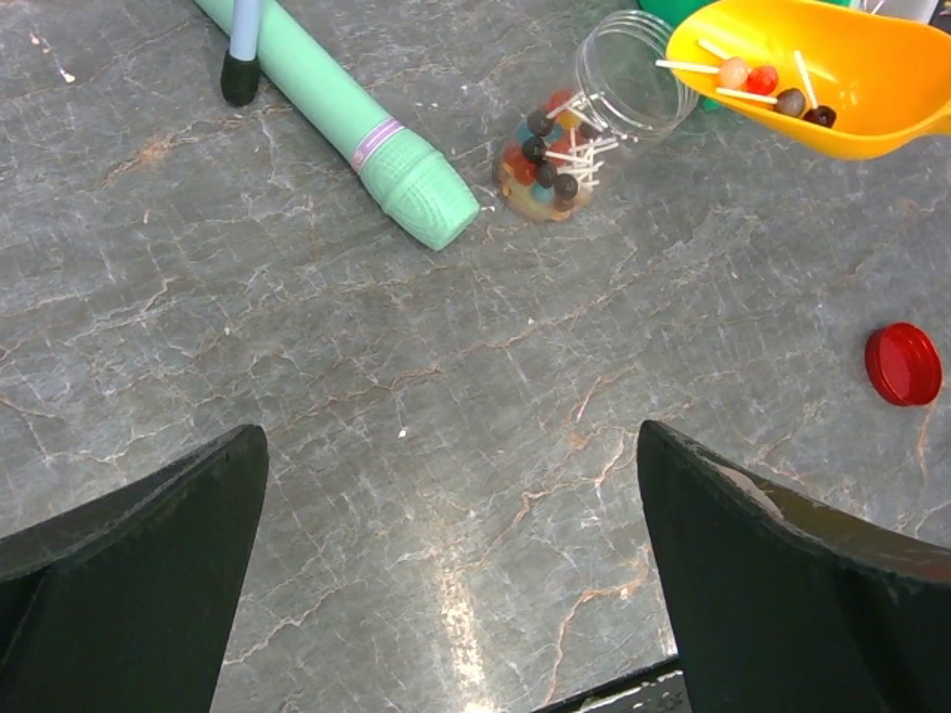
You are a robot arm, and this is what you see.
Prompt: Is the jar near column 607, row 110 within a radius of 50 cm around the gripper fingertips? Yes or no?
Response: Yes.

Prompt: How far from the tips of my gripper is the scoop near column 904, row 85? No need to be exact.
Response: 27 cm.

Prompt: Camera-to-mint green tube near column 413, row 184 range? No need to be exact.
Response: 34 cm.

Prompt: left or right of the jaws: the mint green tube near column 413, row 184
Response: Left.

